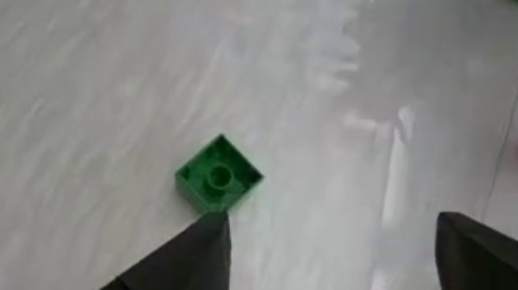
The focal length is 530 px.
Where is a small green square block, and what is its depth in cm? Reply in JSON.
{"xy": [217, 178], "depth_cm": 27.3}
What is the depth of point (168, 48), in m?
0.301
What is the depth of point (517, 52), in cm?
34.7
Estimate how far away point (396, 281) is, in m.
0.284
